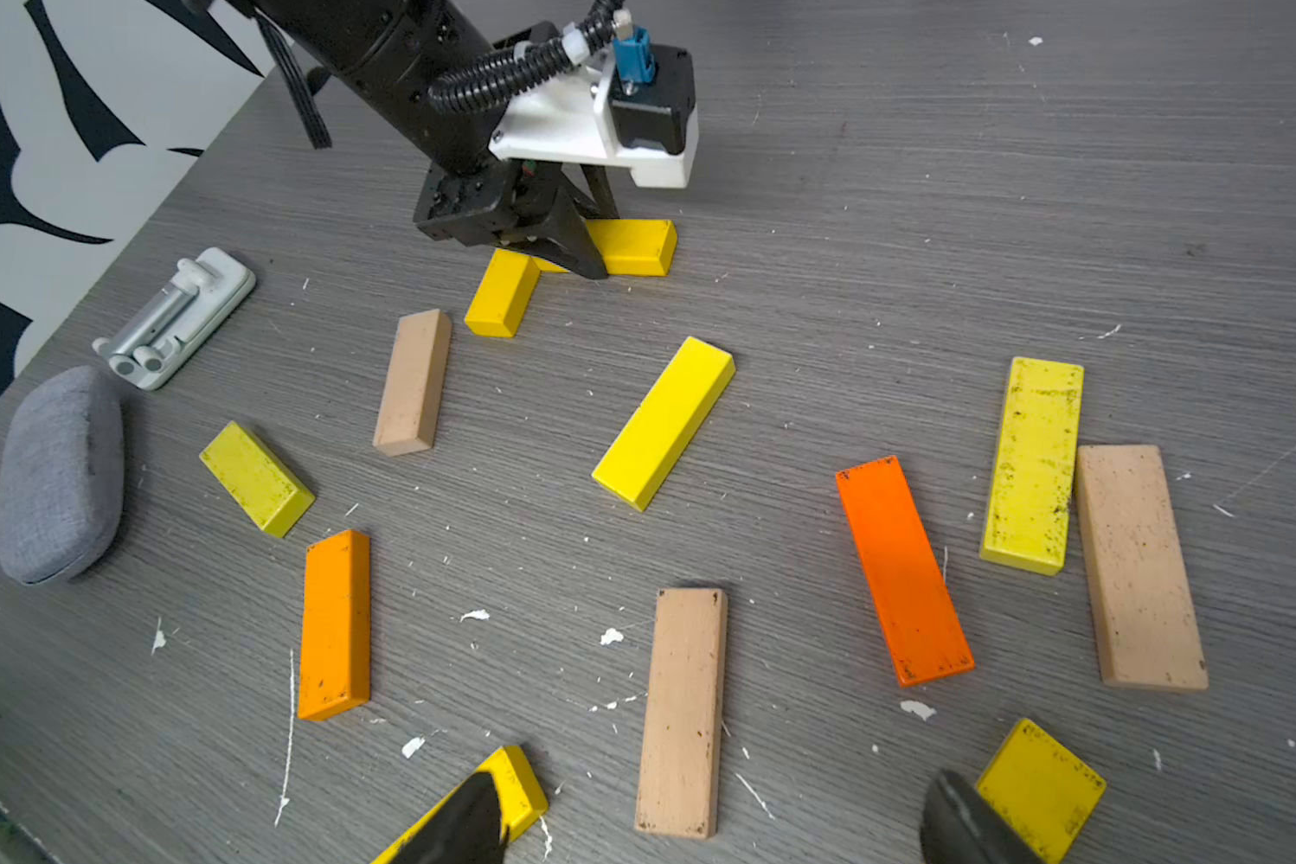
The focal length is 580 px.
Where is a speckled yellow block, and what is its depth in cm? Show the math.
Location: (1031, 463)
Edge pixels: (1021, 568), (1049, 362)
Apparent span = sqrt((1049 - 1021)**2 + (568 - 362)**2) = 208 px
Real span ~ 8.9 cm
Distance from the camera = focal length * real span / apparent span = 580 * 8.9 / 208 = 24.8 cm
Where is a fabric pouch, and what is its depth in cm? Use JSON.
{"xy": [56, 474], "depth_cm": 37.6}
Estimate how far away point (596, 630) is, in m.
0.276
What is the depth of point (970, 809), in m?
0.081
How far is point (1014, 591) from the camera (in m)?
0.238
